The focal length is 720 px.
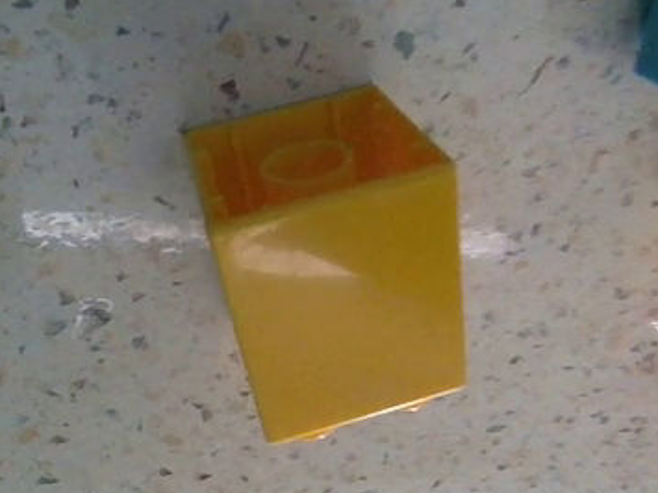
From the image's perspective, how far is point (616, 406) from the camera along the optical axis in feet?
0.563

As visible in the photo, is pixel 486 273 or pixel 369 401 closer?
pixel 369 401

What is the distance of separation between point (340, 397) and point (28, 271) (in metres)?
0.055

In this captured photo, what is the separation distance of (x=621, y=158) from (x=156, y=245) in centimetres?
8.6

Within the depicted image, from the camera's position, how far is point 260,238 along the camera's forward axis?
87 millimetres

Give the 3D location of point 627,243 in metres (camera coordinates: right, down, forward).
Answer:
(0.060, 0.000, 0.146)

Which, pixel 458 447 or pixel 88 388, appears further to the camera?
pixel 458 447

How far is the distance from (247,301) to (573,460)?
122 millimetres

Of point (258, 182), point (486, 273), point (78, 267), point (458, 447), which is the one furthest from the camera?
point (458, 447)

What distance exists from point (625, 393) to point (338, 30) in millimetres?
114

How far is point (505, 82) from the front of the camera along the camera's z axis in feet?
0.398

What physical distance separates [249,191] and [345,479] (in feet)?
0.296

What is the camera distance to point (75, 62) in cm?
10.2

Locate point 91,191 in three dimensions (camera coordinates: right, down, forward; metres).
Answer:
(-0.037, -0.008, 0.112)

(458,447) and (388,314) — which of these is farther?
(458,447)

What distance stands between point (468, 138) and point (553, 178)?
0.067 ft

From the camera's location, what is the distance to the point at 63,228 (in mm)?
113

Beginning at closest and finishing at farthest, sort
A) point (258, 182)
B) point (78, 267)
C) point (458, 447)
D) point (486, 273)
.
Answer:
point (258, 182)
point (78, 267)
point (486, 273)
point (458, 447)

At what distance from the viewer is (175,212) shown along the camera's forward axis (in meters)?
0.117

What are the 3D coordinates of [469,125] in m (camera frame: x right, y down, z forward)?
(0.024, -0.020, 0.124)

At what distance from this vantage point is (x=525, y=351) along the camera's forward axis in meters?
0.154

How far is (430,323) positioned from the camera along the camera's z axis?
3.96 inches

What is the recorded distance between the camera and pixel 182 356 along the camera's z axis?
0.131 meters
